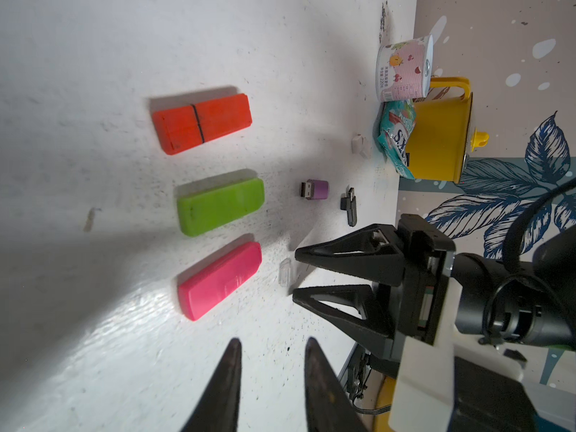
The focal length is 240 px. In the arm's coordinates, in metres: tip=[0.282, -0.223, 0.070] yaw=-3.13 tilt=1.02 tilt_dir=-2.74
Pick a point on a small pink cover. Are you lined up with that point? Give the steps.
Small pink cover: at (227, 273)
Going straight down, the gripper lands at: (196, 312)
Gap right in the image ≈ 0.021 m
Gap up in the image ≈ 0.012 m
Image right, in the arm's axes = (cos(yaw), sin(yaw)) = (cos(-3.13), sin(-3.13)) = (-1.000, -0.012)
Image up, in the arm's axes = (-sin(yaw), cos(yaw)) = (0.012, -1.000)
Move = gap right × image right + gap up × image up = 0.021 × (-1.000, -0.012) + 0.012 × (0.012, -1.000) = (-0.021, -0.012) m
New position = tip + move = (0.282, -0.223) + (-0.021, -0.012) = (0.261, -0.235) m
Distance to move = √((-0.021)² + (-0.012)²) = 0.024 m
Lined up (within 0.02 m)? 0.024 ≥ 0.02, so no
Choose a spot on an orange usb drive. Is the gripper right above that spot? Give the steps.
Orange usb drive: at (191, 125)
Going straight down, the gripper lands at: (196, 312)
Gap right in the image ≈ -0.001 m
Gap up in the image ≈ 0.083 m
Image right, in the arm's axes = (cos(yaw), sin(yaw)) = (cos(-3.13), sin(-3.13)) = (-1.000, -0.012)
Image up, in the arm's axes = (-sin(yaw), cos(yaw)) = (0.012, -1.000)
Move = gap right × image right + gap up × image up = -0.001 × (-1.000, -0.012) + 0.083 × (0.012, -1.000) = (0.002, -0.083) m
New position = tip + move = (0.282, -0.223) + (0.002, -0.083) = (0.284, -0.306) m
Distance to move = √(0.002² + (-0.083)²) = 0.083 m
Lined up (within 0.02 m)? 0.083 ≥ 0.02, so no
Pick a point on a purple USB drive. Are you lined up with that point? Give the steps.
Purple USB drive: at (313, 188)
Going straight down, the gripper lands at: (196, 312)
Gap right in the image ≈ 0.125 m
Gap up in the image ≈ 0.053 m
Image right, in the arm's axes = (cos(yaw), sin(yaw)) = (cos(-3.13), sin(-3.13)) = (-1.000, -0.012)
Image up, in the arm's axes = (-sin(yaw), cos(yaw)) = (0.012, -1.000)
Move = gap right × image right + gap up × image up = 0.125 × (-1.000, -0.012) + 0.053 × (0.012, -1.000) = (-0.124, -0.054) m
New position = tip + move = (0.282, -0.223) + (-0.124, -0.054) = (0.158, -0.277) m
Distance to move = √((-0.124)² + (-0.054)²) = 0.135 m
Lined up (within 0.02 m)? 0.135 ≥ 0.02, so no
